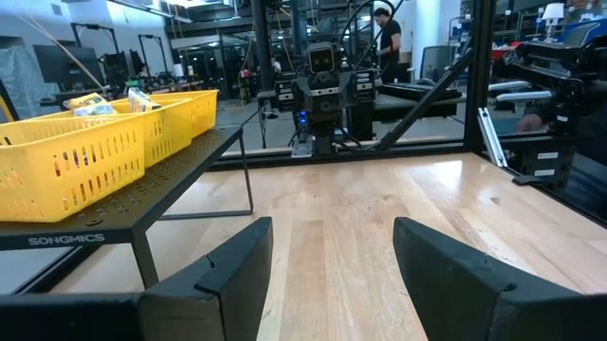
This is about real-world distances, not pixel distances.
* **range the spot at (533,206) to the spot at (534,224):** 5.9 centimeters
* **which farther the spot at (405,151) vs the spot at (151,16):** the spot at (151,16)
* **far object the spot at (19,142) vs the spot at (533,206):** the spot at (533,206)
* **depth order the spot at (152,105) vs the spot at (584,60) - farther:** the spot at (584,60)
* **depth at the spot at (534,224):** 42.8 centimeters
